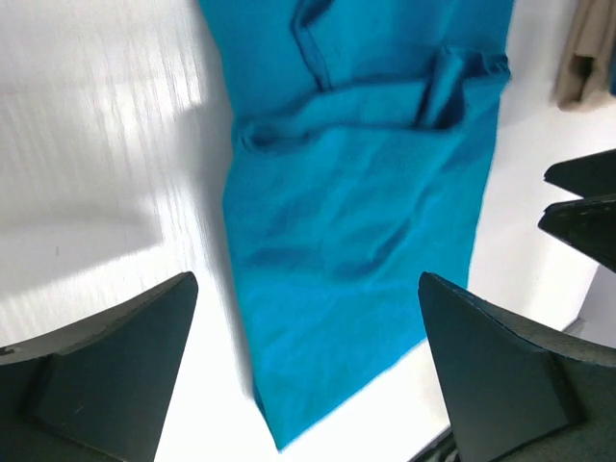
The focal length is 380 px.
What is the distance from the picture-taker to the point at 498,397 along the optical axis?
0.086 m

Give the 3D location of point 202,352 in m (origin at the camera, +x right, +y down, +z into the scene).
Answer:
(-0.052, 0.058, 0.198)

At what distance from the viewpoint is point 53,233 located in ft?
0.444

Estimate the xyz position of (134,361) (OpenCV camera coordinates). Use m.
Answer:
(-0.044, 0.031, 0.098)

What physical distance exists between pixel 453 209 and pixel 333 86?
5.22 inches

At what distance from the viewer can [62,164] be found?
0.418 feet

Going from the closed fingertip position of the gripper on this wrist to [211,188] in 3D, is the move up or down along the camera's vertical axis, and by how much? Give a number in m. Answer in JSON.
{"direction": "up", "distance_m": 0.041}

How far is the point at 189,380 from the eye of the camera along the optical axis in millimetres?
201

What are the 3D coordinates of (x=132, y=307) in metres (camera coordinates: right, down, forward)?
(-0.047, 0.018, 0.105)

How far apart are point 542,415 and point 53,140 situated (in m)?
0.153

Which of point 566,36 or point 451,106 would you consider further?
point 566,36

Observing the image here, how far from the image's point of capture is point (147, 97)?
13.3cm

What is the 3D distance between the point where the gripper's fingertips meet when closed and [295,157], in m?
0.055

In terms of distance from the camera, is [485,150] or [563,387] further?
[485,150]

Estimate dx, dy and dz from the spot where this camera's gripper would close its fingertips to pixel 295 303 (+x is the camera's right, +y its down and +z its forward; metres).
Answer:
(-0.002, 0.016, 0.055)

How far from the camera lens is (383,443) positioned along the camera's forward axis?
385 millimetres

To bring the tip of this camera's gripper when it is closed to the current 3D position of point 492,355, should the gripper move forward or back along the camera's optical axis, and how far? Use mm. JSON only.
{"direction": "back", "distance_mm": 61}

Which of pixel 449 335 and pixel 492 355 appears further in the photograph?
pixel 449 335

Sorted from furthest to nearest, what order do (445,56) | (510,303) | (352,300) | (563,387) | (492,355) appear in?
(510,303), (352,300), (445,56), (492,355), (563,387)

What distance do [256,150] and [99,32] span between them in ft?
0.210

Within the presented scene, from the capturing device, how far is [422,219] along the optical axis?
0.758 ft

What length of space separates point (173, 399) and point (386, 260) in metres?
0.140

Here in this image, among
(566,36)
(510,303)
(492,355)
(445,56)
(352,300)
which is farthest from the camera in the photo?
(510,303)

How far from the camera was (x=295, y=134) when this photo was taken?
162 mm

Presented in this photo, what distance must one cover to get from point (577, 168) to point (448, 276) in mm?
108

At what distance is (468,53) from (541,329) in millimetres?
166

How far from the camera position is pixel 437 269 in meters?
0.266
